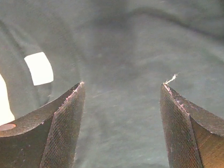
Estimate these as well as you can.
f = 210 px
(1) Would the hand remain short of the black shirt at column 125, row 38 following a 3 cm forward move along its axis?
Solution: yep
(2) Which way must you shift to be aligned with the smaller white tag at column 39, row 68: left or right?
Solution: left
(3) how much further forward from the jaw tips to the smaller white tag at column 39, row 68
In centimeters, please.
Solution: 4.9
